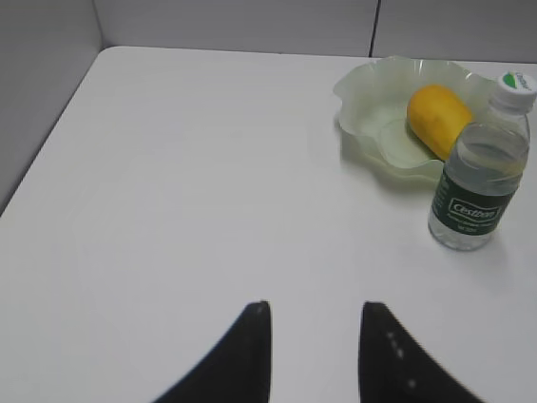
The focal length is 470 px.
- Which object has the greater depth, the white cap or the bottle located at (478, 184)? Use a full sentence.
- In terms of distance to the camera, between the white cap and the bottle located at (478, 184) the larger belongs to the bottle.
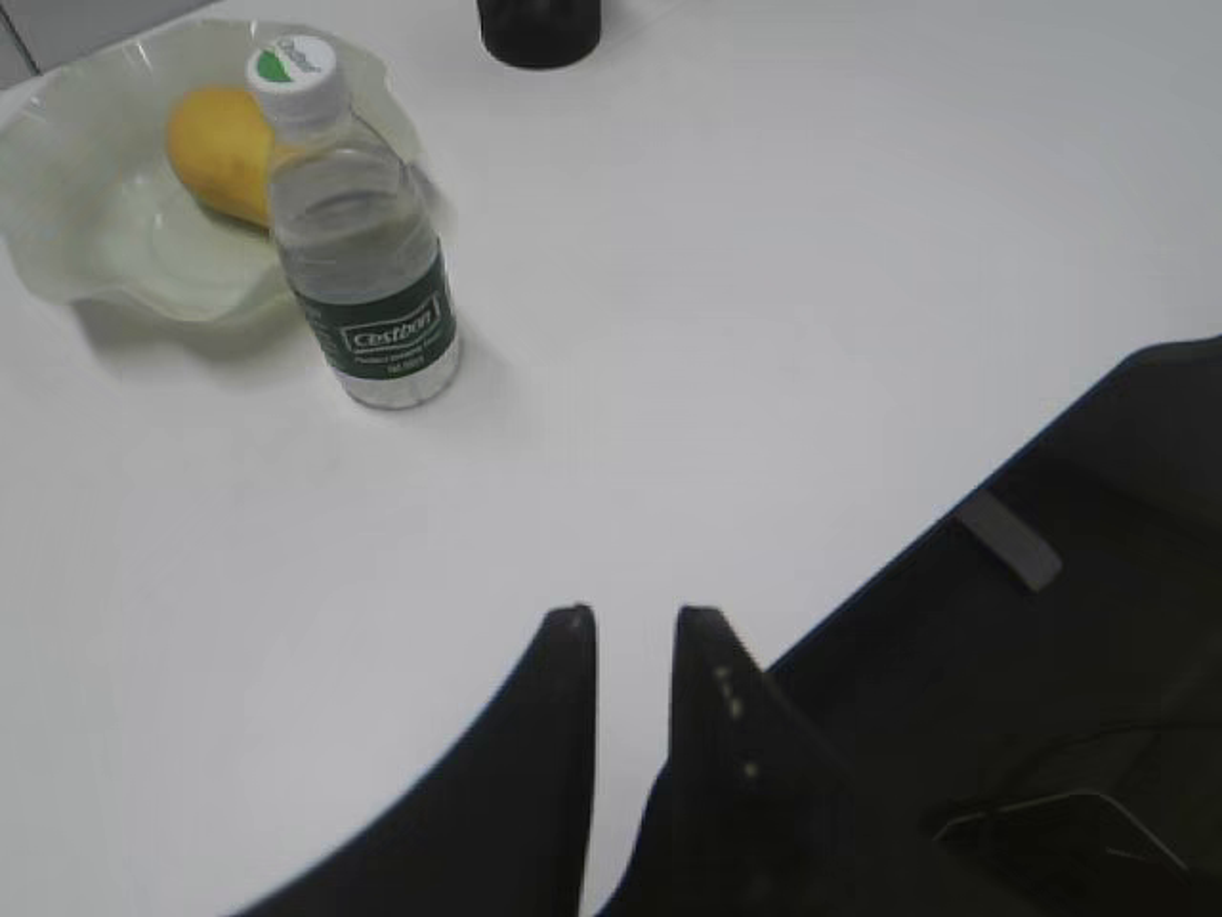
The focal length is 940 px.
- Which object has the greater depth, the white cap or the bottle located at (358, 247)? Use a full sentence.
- In terms of distance to the camera, between the white cap and the bottle located at (358, 247) the larger belongs to the bottle.
